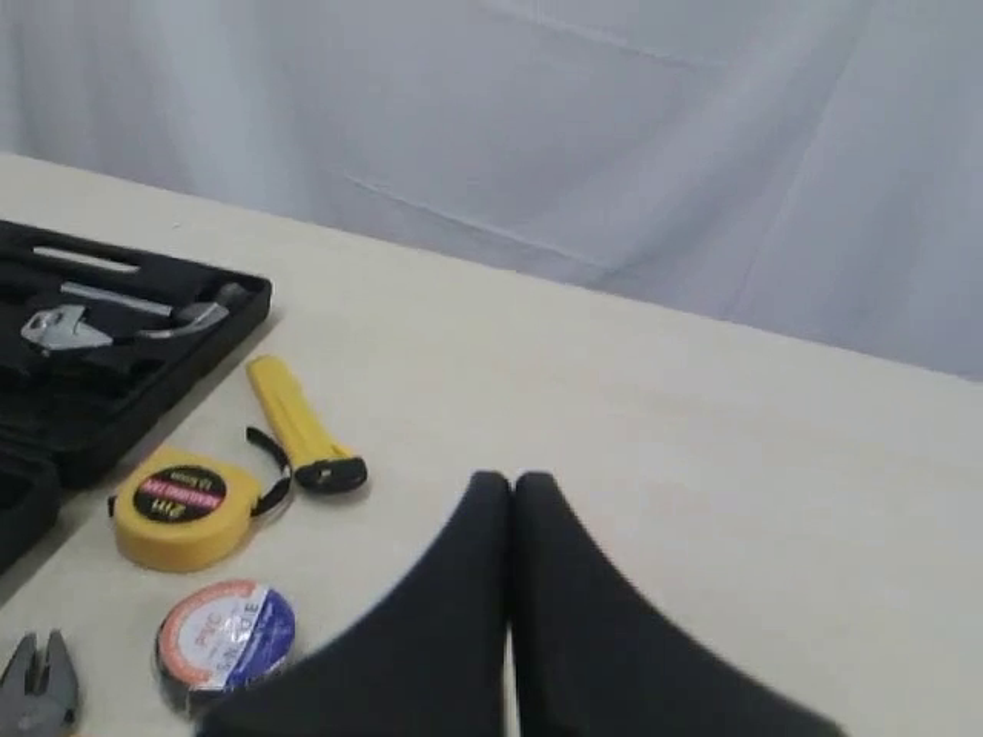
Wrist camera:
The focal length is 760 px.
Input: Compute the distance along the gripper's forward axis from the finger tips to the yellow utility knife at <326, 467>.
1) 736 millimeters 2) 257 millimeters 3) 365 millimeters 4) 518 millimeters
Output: 2
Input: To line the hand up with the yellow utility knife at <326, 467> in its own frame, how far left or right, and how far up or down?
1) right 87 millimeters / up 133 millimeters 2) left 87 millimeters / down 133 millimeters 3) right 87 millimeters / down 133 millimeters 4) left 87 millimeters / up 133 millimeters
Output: 2
